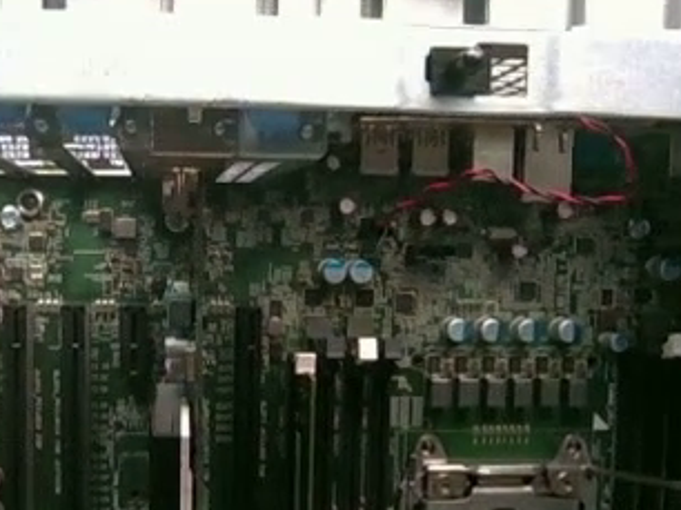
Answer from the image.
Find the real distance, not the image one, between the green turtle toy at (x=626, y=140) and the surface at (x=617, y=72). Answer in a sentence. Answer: This image doesn't seem to have a green turtle toy in it.
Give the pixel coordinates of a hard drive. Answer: This photo doesn't show any hard drive.
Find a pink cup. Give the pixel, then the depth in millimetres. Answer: I don't see the pink cup anywhere in the frame.
